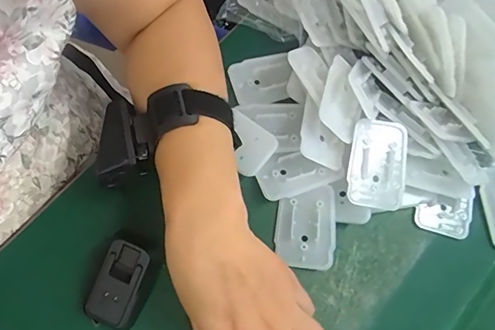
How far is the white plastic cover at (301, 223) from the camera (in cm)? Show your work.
Edges: (318, 187), (318, 270)
Physical span: about 6.7 cm
Span in the image = 270 - 187 = 83 px
Focal length: about 410 px
Distance = focal length * physical span / span in the image = 410 * 6.7 / 83 = 33.1 cm
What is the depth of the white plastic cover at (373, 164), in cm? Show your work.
Edges: (377, 120), (377, 209)
Physical span: about 7.0 cm
Span in the image = 209 - 120 = 89 px
Distance = focal length * physical span / span in the image = 410 * 7.0 / 89 = 32.2 cm
